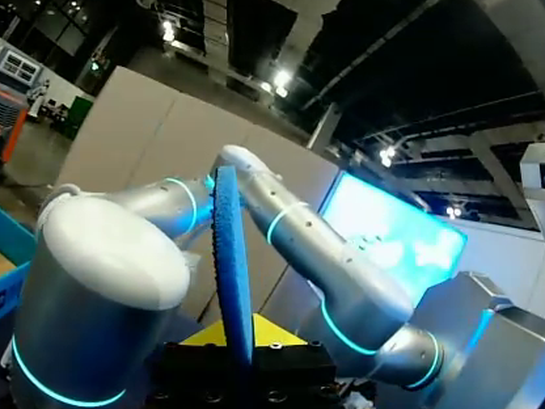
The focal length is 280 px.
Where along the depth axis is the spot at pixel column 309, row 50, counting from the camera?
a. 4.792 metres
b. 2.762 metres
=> a
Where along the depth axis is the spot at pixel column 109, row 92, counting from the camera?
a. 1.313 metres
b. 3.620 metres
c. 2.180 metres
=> c
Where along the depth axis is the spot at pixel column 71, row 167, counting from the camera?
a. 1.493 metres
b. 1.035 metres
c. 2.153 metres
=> c
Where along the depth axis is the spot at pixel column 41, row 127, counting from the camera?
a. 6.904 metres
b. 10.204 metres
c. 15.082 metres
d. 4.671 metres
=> d
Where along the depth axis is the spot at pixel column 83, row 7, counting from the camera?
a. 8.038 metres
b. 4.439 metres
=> b
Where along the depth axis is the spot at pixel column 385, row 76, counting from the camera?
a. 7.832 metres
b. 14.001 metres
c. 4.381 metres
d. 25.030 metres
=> c
